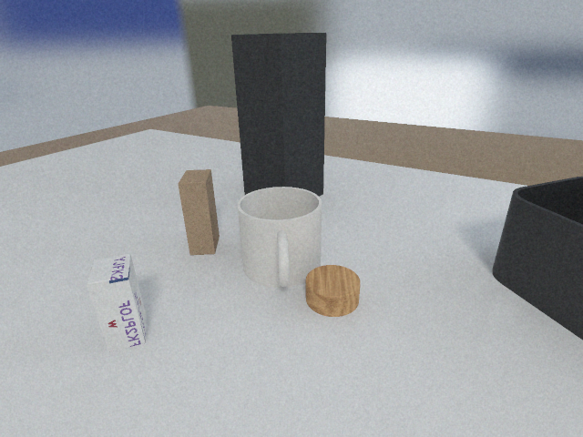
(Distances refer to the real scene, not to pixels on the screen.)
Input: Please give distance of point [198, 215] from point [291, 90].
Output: 8.1 inches
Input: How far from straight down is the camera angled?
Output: 64°
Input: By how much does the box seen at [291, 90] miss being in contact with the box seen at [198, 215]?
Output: 4.3 inches
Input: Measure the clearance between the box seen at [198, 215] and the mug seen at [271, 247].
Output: 1.6 inches
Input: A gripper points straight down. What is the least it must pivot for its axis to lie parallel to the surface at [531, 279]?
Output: 0°
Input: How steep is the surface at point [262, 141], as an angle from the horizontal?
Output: 90°
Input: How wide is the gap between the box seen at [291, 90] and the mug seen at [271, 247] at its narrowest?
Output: 3.6 inches
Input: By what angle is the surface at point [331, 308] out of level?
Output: 90°
